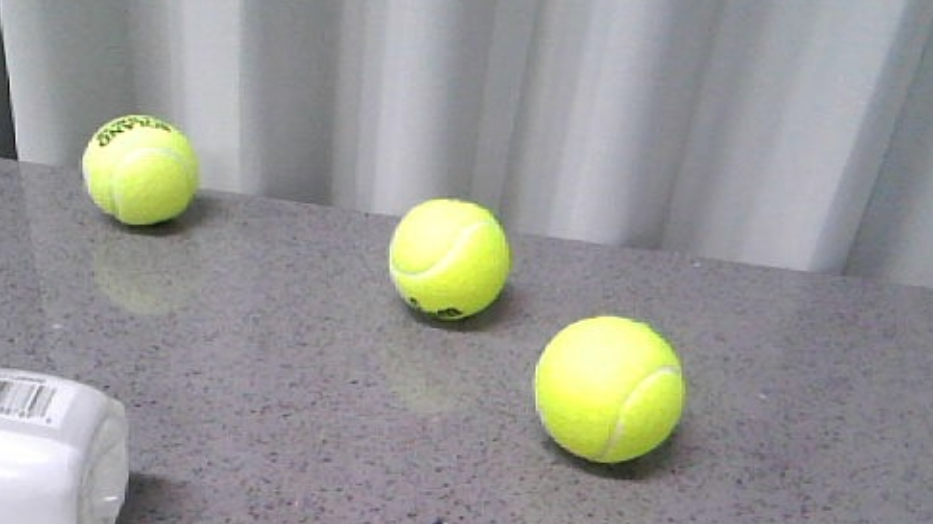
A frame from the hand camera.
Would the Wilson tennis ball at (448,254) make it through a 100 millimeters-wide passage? Yep.
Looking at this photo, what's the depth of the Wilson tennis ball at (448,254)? About 502 millimeters from the camera.
